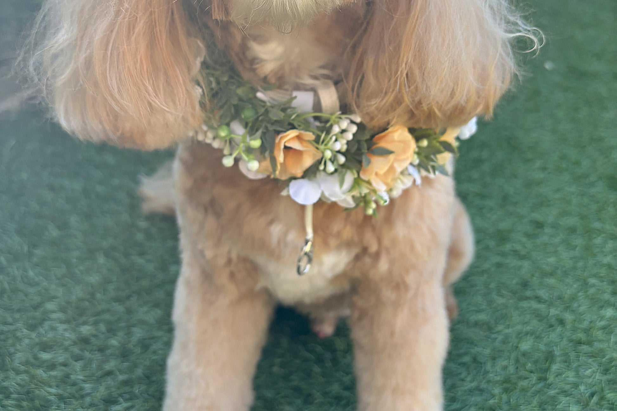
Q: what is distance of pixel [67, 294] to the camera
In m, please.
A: 0.654 m
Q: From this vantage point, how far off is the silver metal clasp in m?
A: 0.500 m
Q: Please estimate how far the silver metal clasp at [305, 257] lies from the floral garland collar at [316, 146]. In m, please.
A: 0.075 m
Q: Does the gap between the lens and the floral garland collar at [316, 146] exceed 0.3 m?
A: yes
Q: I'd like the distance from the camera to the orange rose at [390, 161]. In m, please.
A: 0.476 m
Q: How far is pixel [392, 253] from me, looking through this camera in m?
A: 0.502 m
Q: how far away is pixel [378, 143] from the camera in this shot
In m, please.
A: 0.488 m
